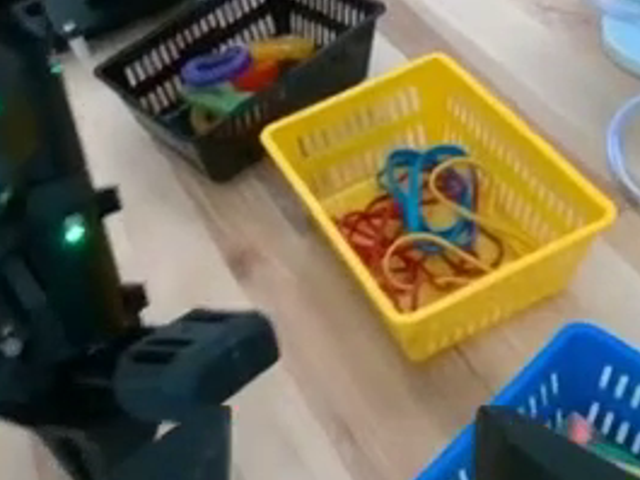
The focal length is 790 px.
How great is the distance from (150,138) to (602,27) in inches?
11.87

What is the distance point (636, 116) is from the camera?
0.47 meters

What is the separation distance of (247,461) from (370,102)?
208mm

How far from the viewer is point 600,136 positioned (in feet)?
1.54

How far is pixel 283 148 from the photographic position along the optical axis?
435mm

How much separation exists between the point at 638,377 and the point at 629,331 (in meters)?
0.08

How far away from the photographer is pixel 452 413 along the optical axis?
1.191 ft

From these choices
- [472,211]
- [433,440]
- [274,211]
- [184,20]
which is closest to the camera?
[433,440]

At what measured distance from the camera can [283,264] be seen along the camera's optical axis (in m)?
0.44

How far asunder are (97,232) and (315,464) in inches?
5.77

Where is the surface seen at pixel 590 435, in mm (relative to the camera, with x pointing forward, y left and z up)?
(307, -105, -77)

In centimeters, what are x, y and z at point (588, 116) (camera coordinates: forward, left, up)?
(48.1, -15.8, 7.2)

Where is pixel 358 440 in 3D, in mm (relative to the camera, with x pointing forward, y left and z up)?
(360, -17, -93)

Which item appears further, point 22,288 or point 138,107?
point 138,107

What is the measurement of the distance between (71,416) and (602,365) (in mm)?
209

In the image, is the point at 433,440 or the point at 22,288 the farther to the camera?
the point at 433,440

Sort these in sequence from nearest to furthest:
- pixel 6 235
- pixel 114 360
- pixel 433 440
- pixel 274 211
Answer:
pixel 6 235 < pixel 114 360 < pixel 433 440 < pixel 274 211

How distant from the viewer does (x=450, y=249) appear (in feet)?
1.30

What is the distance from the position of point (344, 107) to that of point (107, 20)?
270 millimetres

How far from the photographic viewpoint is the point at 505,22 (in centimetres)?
55.7

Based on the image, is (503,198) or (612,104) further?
(612,104)

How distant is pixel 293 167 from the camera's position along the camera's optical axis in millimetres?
403

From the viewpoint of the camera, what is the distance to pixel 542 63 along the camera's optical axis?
521mm
